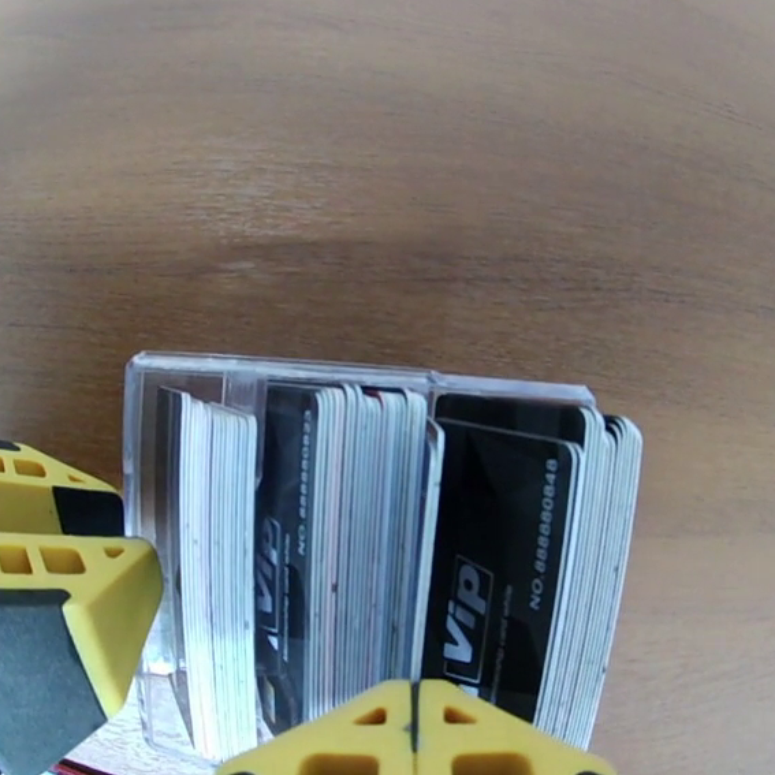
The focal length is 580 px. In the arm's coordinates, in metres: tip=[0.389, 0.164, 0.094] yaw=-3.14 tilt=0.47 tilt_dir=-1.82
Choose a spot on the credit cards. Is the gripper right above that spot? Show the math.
Credit cards: pixel (496, 565)
Where the gripper would land: (432, 641)
Gap right in the image ~ 0.013 m
Gap up in the image ~ 0.016 m
Image right, in the arm's axes = (cos(yaw), sin(yaw)) = (cos(-3.14), sin(-3.14)) = (-1.000, -0.002)
Image up, in the arm's axes = (-sin(yaw), cos(yaw)) = (0.002, -1.000)
Move = gap right * image right + gap up * image up = 0.013 * (-1.000, -0.002) + 0.016 * (0.002, -1.000) = (-0.013, -0.016) m
New position = tip + move = (0.389, 0.164) + (-0.013, -0.016) = (0.376, 0.148) m
Length of the move = sqrt((-0.013)**2 + (-0.016)**2) = 0.021 m
Lined up (within 0.02 m)? 0.021 >= 0.02, so no
